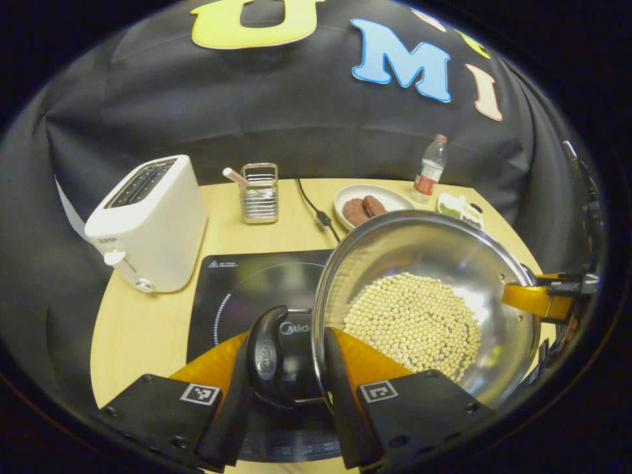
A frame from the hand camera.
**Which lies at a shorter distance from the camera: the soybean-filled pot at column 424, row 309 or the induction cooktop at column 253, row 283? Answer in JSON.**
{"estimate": "soybean-filled pot"}

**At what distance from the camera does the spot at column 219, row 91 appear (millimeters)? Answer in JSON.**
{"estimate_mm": 329}

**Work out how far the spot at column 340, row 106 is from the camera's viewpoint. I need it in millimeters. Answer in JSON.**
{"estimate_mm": 436}

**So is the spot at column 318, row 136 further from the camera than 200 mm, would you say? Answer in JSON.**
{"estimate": true}

